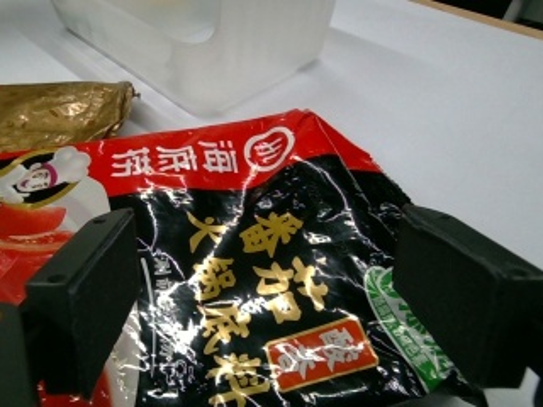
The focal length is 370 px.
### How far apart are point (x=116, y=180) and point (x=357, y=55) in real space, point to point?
roughly 236 mm

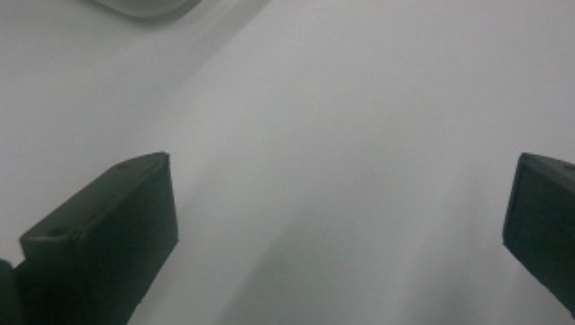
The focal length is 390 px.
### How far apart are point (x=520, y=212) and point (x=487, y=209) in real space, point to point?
roughly 40 mm

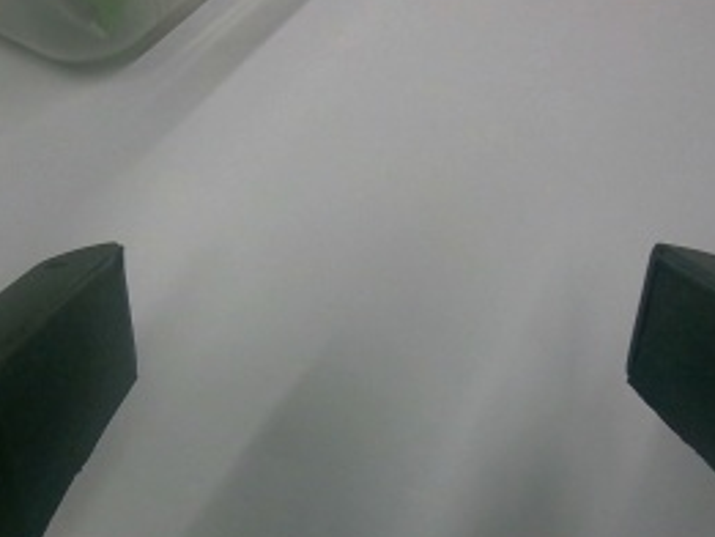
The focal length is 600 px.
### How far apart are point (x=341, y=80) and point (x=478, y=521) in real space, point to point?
roughly 129 mm

